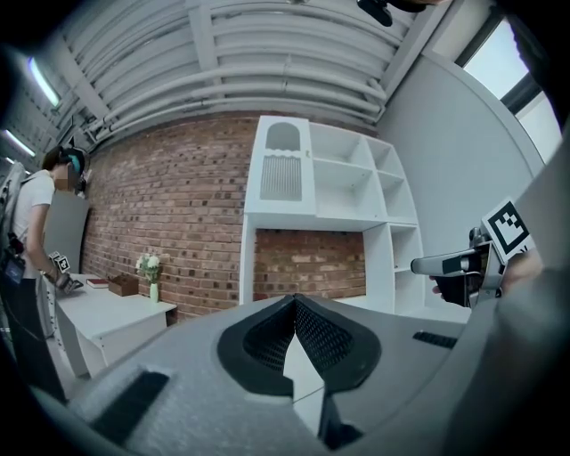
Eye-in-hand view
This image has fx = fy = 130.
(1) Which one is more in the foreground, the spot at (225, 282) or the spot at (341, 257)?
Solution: spot at (225, 282)
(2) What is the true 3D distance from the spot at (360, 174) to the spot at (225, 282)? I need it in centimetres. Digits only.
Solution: 103.0
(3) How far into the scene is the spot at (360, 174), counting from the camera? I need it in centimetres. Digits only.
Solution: 72.0
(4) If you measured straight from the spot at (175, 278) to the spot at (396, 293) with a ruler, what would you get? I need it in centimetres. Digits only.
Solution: 147.9
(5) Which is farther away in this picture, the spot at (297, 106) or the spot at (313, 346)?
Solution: spot at (297, 106)
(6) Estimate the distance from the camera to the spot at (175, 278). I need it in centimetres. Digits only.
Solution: 68.4
